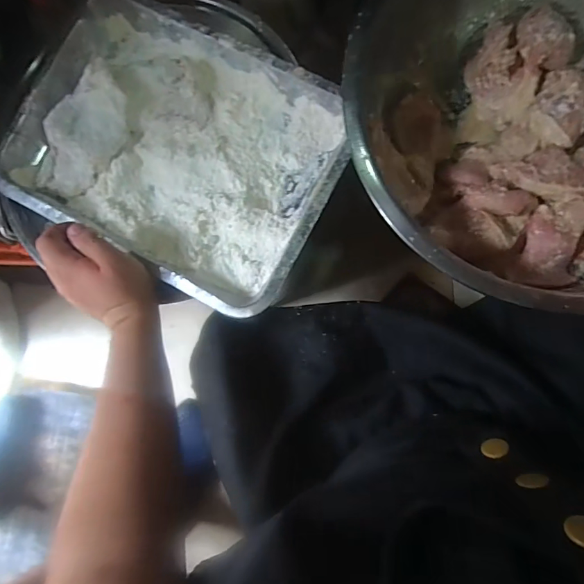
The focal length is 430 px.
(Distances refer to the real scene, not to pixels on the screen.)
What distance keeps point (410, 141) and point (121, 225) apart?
33.2 centimetres

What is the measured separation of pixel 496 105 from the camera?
0.496m

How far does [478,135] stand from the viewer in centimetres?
50.3

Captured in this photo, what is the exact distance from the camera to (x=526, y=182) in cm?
45.4

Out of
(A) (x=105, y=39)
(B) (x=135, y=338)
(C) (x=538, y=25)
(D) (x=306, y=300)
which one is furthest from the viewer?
(D) (x=306, y=300)

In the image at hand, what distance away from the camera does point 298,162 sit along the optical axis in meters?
0.474

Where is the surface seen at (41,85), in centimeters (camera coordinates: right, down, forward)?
(-27.2, -22.4, 50.0)

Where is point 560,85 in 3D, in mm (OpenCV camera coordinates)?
(307, -235, 486)

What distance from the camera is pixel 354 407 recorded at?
1.517ft

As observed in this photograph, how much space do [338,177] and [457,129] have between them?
18.5 centimetres

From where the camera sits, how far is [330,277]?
2.780 feet

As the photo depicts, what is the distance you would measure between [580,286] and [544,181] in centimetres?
11.5

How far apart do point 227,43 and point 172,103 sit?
85mm

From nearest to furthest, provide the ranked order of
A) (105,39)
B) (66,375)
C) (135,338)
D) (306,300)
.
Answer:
(135,338) → (105,39) → (306,300) → (66,375)

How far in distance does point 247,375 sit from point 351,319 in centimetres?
13.8

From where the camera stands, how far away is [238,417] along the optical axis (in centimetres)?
48.6

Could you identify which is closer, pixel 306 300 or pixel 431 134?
pixel 431 134

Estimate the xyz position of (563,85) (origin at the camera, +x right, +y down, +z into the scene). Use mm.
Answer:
(310, -234, 484)

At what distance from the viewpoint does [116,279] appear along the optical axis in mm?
419

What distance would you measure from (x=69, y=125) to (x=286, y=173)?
0.232 meters

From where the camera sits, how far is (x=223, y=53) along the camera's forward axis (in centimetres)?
47.9

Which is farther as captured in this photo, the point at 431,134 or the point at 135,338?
the point at 431,134

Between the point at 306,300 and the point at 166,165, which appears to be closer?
the point at 166,165
